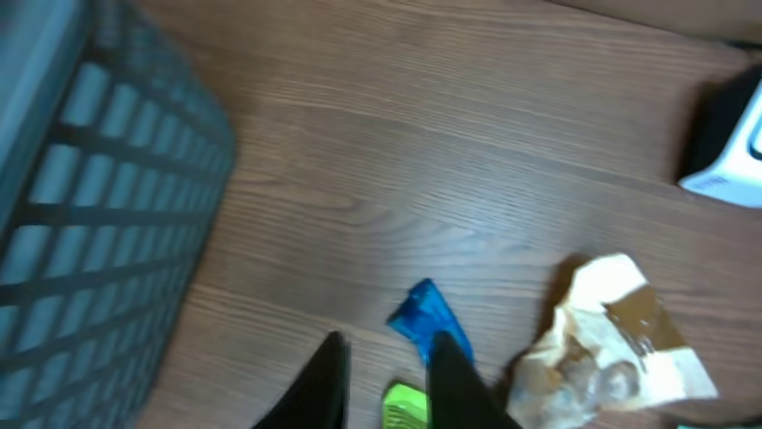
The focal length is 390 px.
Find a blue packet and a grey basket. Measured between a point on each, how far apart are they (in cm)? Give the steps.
Blue packet: at (422, 317), depth ≈ 36.3 cm
Grey basket: at (117, 149), depth ≈ 19.6 cm
Offset in the image plane ≈ 21.6 cm
Depth offset = 36.3 − 19.6 = 16.7 cm
Straight-line distance = √(offset in the image plane² + depth offset²) = √(21.6² + 16.7²) = 27.3 cm
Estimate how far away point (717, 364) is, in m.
0.384
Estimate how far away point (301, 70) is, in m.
0.410
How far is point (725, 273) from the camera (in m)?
0.389
